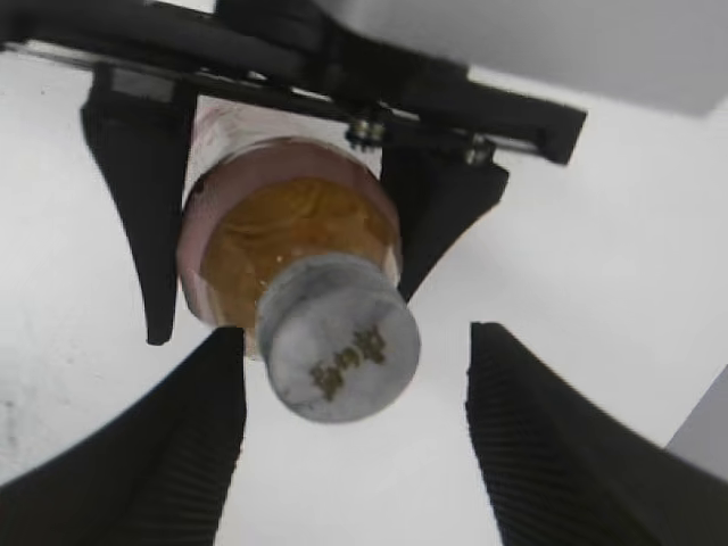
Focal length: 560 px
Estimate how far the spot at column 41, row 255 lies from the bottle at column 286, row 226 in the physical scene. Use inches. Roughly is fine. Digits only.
9
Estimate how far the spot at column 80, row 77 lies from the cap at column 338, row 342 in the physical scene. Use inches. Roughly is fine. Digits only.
9
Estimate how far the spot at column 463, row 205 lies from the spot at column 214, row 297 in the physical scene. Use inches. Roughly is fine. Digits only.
3
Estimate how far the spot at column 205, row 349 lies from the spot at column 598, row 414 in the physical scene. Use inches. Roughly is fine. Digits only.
3
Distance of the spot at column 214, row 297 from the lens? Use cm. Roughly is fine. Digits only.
13
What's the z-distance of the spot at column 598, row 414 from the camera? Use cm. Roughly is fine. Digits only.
8
